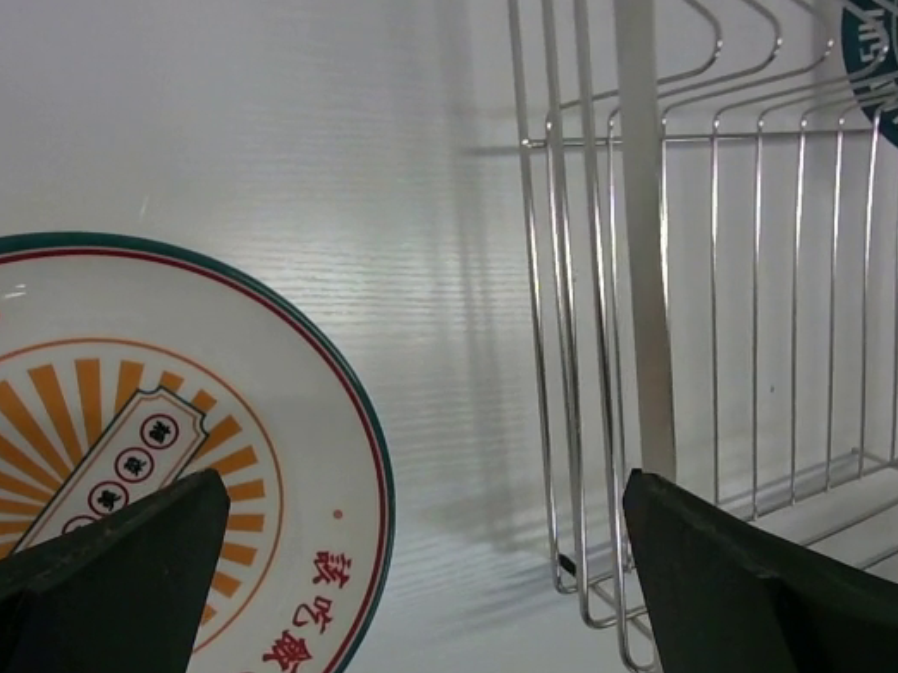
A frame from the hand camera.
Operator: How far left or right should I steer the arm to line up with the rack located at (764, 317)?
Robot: 18.1 cm right, approximately.
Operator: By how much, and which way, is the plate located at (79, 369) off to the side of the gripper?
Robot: About 11.4 cm left.
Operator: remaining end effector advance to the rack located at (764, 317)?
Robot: The rack located at (764, 317): 19.0 cm.
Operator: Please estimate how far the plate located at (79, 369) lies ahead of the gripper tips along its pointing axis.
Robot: 6.7 cm from the fingertips.
